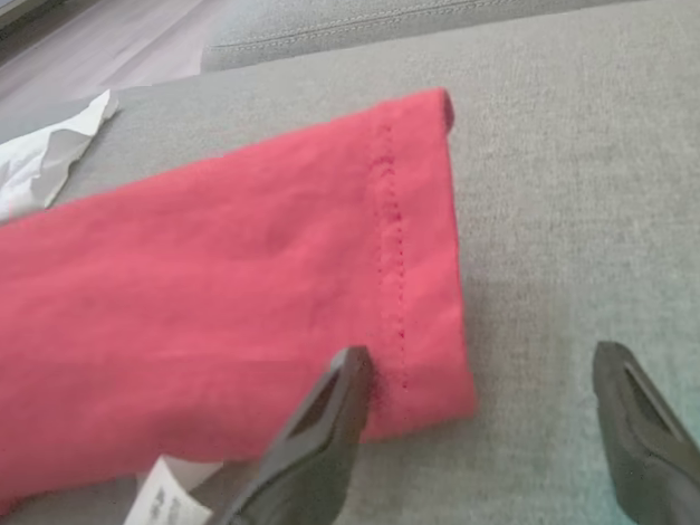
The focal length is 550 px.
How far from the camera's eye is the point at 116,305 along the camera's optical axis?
4.84 inches

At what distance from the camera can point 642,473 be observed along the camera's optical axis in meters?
0.070

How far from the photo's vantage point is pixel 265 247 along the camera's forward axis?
12.2 centimetres

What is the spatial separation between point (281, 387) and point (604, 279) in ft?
0.254

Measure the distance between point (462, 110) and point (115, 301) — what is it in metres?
0.139

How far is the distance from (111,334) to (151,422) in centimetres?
2.0

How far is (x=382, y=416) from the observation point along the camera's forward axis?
0.339 feet

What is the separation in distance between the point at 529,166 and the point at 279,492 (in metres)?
0.127

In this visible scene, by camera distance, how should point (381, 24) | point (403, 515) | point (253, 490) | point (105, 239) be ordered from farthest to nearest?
point (381, 24)
point (105, 239)
point (403, 515)
point (253, 490)

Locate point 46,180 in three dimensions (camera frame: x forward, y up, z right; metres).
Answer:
(0.275, 0.034, -0.129)

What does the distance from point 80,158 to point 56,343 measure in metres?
0.204

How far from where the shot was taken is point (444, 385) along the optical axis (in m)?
0.098

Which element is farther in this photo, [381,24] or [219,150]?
[381,24]

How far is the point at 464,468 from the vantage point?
0.339 ft

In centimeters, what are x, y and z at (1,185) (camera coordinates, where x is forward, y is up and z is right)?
(28.1, 3.2, -15.0)

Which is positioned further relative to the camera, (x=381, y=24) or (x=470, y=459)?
(x=381, y=24)

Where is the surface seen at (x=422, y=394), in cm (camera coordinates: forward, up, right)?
(10.0, -2.4, 1.3)

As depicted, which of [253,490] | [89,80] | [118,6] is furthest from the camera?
[118,6]

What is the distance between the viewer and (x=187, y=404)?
11.0 cm

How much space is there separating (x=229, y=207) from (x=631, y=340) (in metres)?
0.091

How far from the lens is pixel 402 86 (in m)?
0.246

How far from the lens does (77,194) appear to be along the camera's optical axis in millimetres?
263

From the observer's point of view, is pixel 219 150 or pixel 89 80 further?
pixel 89 80
